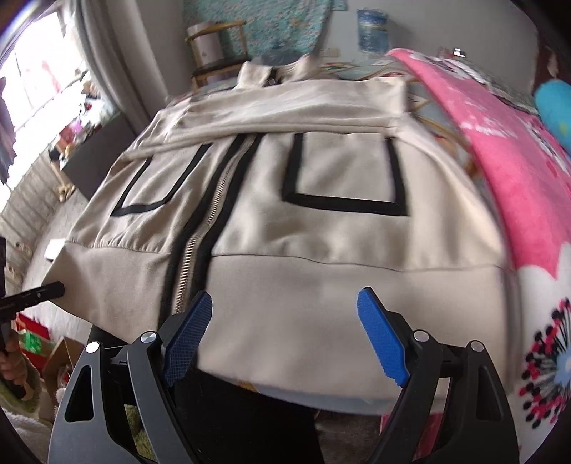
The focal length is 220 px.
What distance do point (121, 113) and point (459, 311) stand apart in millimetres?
1766

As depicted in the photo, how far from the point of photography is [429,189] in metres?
0.162

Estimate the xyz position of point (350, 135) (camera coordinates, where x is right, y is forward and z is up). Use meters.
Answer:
(0.081, 0.236, 0.121)

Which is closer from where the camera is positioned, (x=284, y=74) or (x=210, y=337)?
(x=210, y=337)

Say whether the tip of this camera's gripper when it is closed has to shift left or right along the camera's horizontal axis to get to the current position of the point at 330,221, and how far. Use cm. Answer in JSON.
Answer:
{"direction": "right", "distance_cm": 3.5}

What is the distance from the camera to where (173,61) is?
118.5cm

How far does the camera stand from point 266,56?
4.371 feet

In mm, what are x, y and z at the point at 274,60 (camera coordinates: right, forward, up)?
(-68, 1353, 1410)

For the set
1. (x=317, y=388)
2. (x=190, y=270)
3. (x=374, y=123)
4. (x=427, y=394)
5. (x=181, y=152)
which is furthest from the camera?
(x=181, y=152)

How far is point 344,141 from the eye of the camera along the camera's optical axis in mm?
232

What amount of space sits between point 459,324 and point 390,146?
7.77 inches

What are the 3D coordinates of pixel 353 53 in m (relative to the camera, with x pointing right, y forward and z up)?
(0.610, 1.336, 1.583)

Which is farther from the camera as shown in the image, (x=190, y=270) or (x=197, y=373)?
(x=190, y=270)

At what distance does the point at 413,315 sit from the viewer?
0.117 metres

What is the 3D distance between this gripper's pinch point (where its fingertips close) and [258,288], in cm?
2.2

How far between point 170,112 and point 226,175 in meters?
0.314

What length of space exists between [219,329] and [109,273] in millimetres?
145

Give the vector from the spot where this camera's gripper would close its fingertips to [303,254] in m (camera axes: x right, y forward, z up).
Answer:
(0.013, 0.018, 0.024)

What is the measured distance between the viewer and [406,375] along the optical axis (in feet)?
0.180

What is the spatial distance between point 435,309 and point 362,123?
0.736 feet

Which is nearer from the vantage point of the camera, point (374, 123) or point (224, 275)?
point (224, 275)

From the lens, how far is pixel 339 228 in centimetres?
15.7

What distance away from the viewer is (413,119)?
0.220 m

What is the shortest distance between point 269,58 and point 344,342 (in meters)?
1.933

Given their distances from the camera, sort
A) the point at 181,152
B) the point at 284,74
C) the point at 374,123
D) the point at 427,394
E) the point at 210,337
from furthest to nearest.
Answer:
the point at 284,74 → the point at 181,152 → the point at 374,123 → the point at 210,337 → the point at 427,394

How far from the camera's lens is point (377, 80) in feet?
1.055

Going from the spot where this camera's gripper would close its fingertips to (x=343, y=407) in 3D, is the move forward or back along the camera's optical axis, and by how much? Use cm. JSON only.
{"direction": "back", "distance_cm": 2.8}
